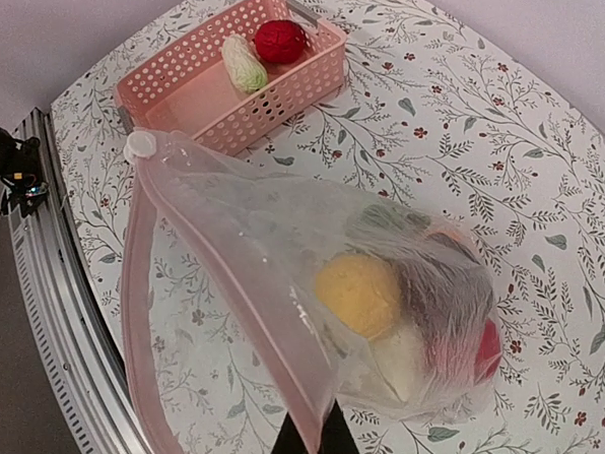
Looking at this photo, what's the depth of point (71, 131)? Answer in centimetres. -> Approx. 55.1 centimeters.
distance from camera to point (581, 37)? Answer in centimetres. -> Approx. 30.7 centimeters.
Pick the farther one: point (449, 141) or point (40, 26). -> Point (40, 26).
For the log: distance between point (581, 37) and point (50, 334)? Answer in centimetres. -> Approx. 86.3 centimeters.
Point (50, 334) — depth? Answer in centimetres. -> Approx. 40.7 centimeters.
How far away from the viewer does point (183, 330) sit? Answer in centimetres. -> Approx. 37.8 centimeters.
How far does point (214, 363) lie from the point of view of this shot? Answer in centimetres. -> Approx. 35.8 centimeters.
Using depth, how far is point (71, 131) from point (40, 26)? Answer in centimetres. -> Approx. 26.6 centimeters.
